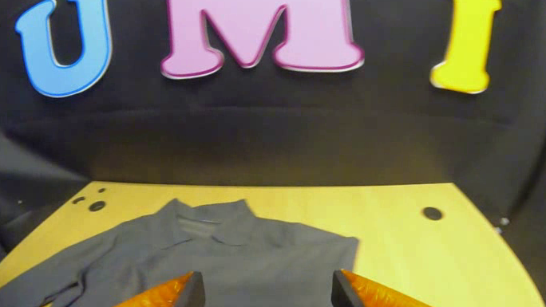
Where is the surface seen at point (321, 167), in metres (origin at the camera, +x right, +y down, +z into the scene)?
(0.116, 0.036, 0.603)

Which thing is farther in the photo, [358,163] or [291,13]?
[358,163]

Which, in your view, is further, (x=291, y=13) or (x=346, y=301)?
(x=291, y=13)

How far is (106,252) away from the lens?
0.397m

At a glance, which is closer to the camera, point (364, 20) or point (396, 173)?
point (364, 20)

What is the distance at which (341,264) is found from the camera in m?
0.387

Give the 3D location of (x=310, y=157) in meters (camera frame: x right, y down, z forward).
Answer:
(0.087, 0.010, 0.584)

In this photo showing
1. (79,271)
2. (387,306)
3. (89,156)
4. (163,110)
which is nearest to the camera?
(387,306)

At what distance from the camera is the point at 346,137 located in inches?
21.47

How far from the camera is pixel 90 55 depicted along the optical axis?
39.7 centimetres

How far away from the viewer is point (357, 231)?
481mm

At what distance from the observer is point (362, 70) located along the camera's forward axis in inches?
17.58

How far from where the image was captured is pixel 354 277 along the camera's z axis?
12.4 cm

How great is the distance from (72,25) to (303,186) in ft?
2.320

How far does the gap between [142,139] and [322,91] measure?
0.428 meters

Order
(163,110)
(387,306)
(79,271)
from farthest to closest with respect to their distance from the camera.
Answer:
1. (163,110)
2. (79,271)
3. (387,306)

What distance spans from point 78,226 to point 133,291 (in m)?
0.310

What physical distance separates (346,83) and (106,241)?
24.05 inches

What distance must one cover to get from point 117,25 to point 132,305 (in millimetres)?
526

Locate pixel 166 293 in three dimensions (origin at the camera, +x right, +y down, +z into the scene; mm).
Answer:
(-55, 82, 106)

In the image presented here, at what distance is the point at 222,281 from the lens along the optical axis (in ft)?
1.140

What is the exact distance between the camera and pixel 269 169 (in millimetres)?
612

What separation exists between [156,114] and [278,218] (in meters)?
0.370
